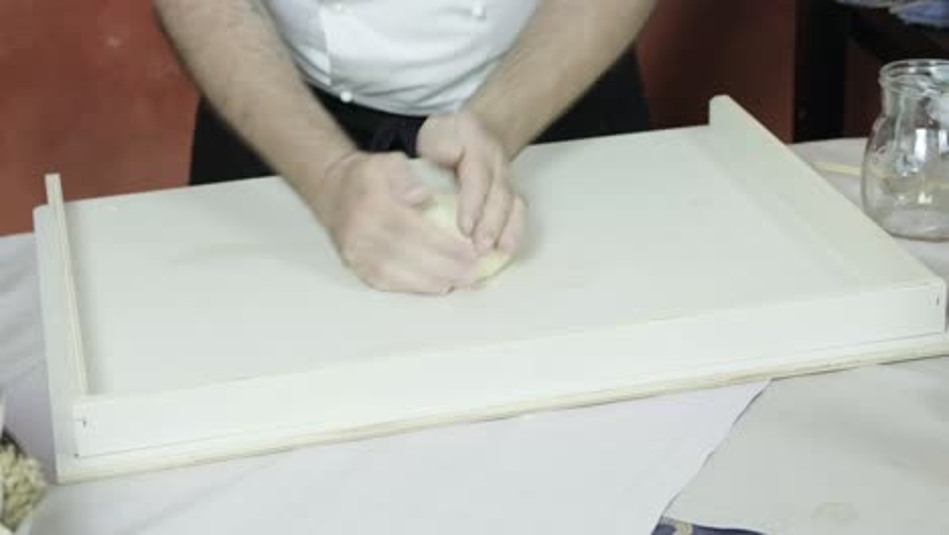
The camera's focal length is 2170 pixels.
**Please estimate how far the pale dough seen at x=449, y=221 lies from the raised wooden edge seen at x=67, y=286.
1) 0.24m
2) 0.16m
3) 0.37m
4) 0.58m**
3) 0.37m

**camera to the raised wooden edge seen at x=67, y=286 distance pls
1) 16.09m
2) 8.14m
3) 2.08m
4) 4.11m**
3) 2.08m

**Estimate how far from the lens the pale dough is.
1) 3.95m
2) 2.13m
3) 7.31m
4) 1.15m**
2) 2.13m

